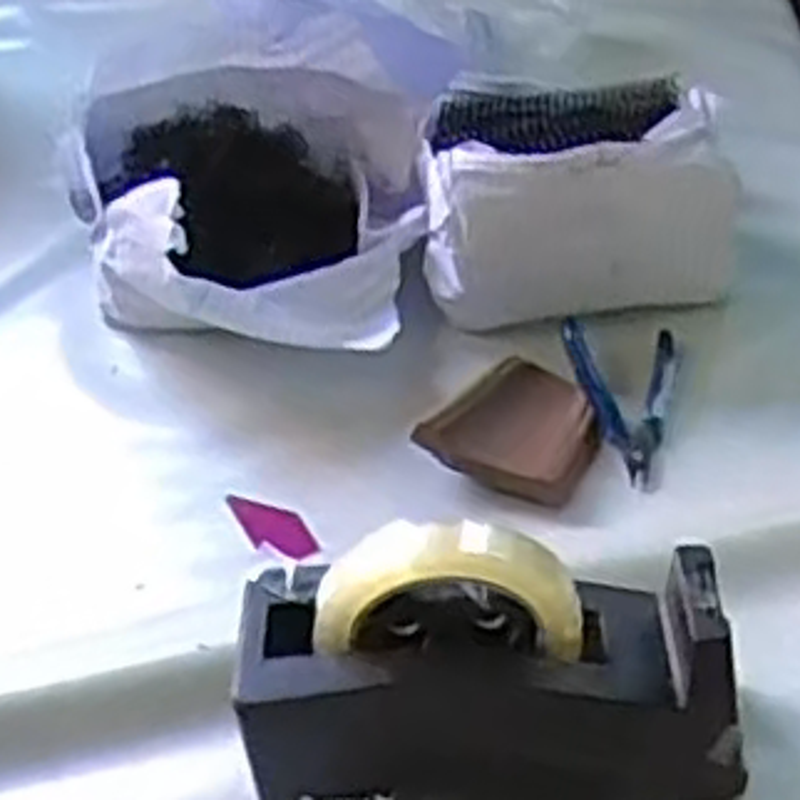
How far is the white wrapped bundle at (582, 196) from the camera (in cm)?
86.8
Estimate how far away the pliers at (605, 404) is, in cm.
79.8
